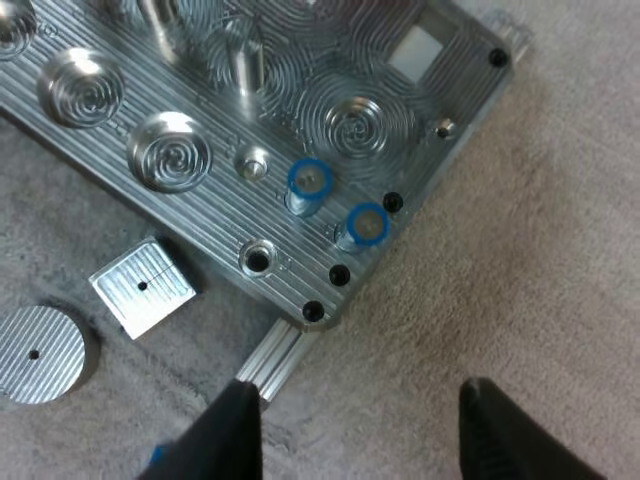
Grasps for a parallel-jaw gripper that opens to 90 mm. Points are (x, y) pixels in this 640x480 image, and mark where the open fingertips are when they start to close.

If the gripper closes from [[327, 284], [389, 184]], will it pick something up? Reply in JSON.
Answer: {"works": true}

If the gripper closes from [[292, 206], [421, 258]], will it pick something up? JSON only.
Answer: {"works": false, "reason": "blocked"}

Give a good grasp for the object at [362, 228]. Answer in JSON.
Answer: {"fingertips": [[311, 284], [402, 182]]}

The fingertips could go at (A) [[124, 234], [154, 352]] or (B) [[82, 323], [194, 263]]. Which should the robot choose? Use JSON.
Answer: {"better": "A", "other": "blocked"}

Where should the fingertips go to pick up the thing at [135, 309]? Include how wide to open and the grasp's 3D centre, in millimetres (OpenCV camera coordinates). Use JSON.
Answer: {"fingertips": [[107, 317], [193, 256]], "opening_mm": 57, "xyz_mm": [-98, 20, 338]}

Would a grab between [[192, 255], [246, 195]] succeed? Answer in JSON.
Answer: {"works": false, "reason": "misses"}

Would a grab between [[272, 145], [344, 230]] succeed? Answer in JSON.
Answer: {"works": false, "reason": "blocked"}

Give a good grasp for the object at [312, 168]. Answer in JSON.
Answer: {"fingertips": [[278, 220], [332, 165]]}

